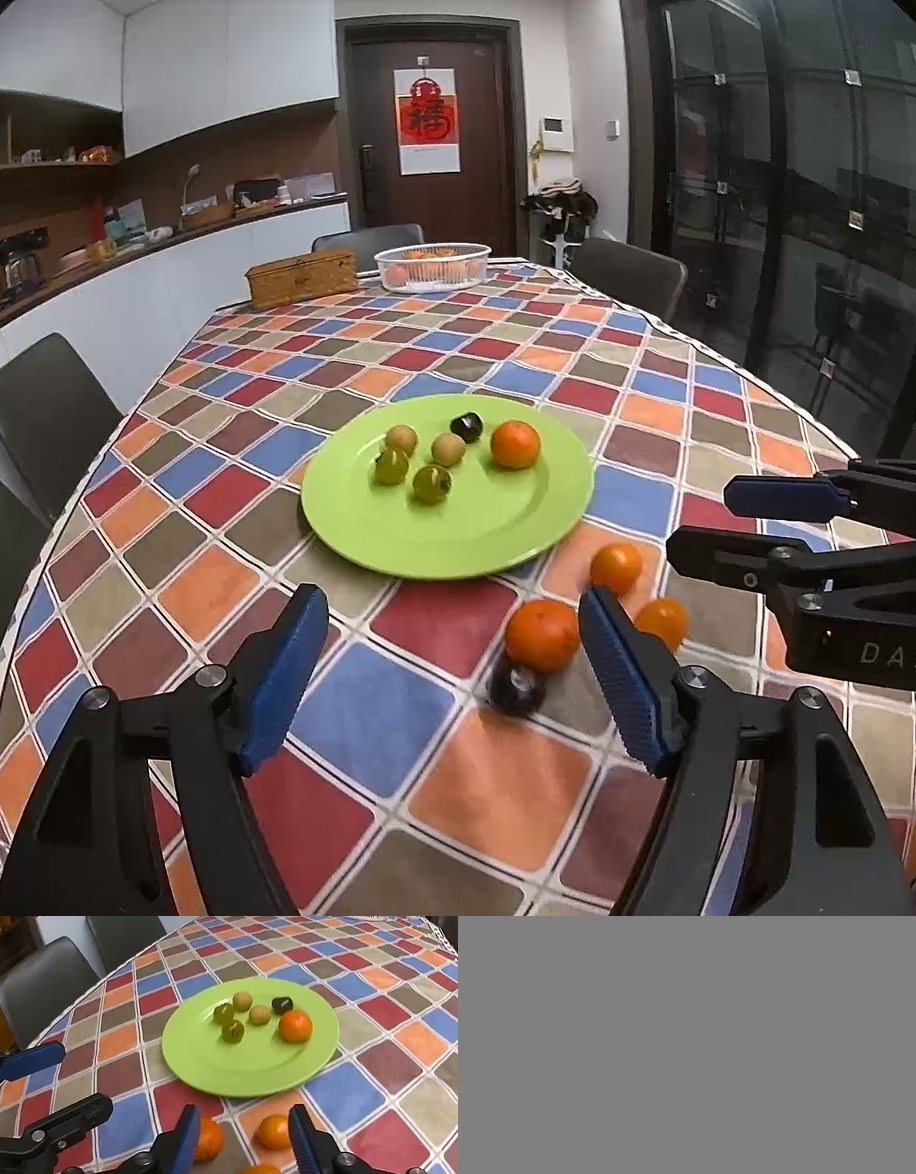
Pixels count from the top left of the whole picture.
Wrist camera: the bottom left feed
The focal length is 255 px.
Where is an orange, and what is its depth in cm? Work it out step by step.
Position in the image: (295, 1026)
Edges: (278, 1026), (312, 1026)
Apparent span = 312 - 278 = 34 px
Real span ~ 3.9 cm
Distance = focal length * real span / apparent span = 255 * 3.9 / 34 = 29.2 cm
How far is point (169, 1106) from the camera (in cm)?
25.7
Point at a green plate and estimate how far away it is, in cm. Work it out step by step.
Position in the image: (199, 1055)
Edges: (162, 1048), (338, 1026)
Apparent span = sqrt((338 - 162)**2 + (1048 - 1026)**2) = 177 px
Real span ~ 21.4 cm
Distance = focal length * real span / apparent span = 255 * 21.4 / 177 = 30.8 cm
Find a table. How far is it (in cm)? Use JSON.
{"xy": [425, 1046], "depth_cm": 27.5}
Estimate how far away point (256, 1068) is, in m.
0.28
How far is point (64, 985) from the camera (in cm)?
71.9
